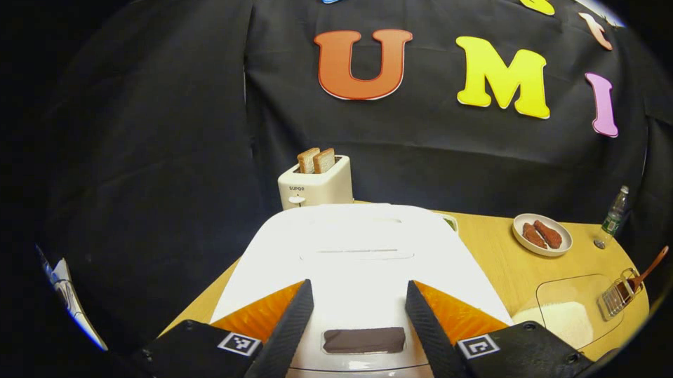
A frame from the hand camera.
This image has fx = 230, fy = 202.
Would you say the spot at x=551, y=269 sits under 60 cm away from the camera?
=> yes
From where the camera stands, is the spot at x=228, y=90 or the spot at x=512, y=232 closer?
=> the spot at x=512, y=232
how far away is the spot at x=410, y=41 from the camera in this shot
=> 53.9 cm
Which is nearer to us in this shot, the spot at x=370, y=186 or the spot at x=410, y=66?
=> the spot at x=410, y=66
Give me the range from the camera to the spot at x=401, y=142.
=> 69.2 cm
